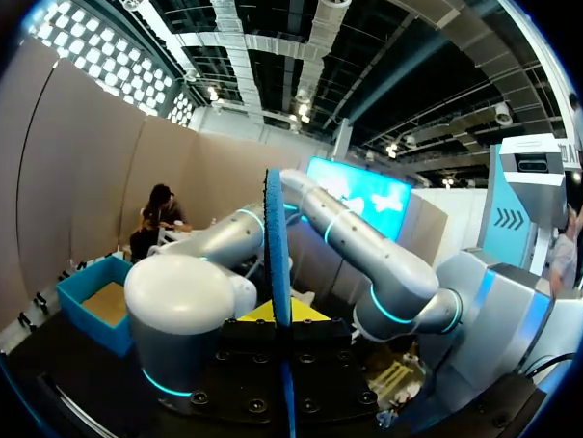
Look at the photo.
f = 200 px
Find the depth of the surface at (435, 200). 9.7 ft
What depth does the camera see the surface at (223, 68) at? 15.6 ft
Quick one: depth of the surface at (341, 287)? 7.1 ft
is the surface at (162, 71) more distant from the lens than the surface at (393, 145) nope
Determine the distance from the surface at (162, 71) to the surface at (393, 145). 26.1 ft
